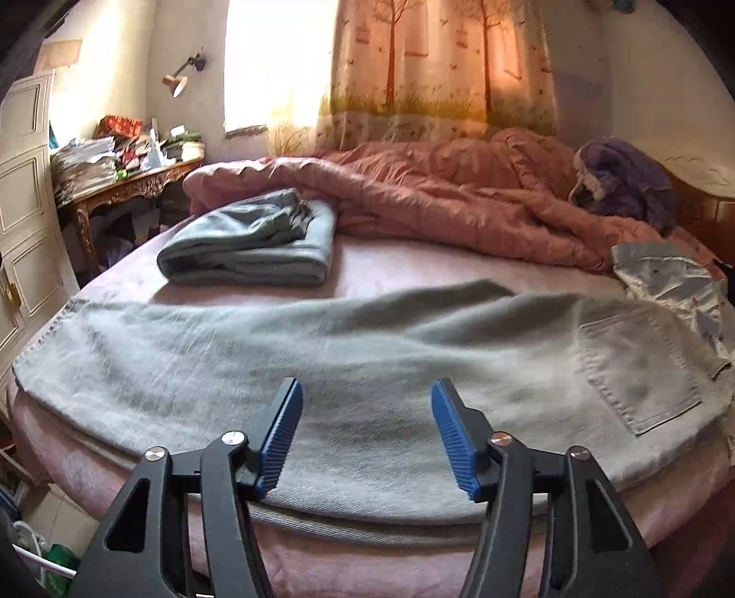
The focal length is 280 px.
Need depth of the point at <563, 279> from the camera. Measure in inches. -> 16.6in.
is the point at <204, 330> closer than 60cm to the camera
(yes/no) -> Yes.
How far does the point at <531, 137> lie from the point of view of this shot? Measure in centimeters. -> 75.3cm.
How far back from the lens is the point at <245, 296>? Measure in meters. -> 0.359m.
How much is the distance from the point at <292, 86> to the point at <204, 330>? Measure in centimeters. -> 135.4cm.
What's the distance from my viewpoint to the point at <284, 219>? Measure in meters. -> 0.409m.
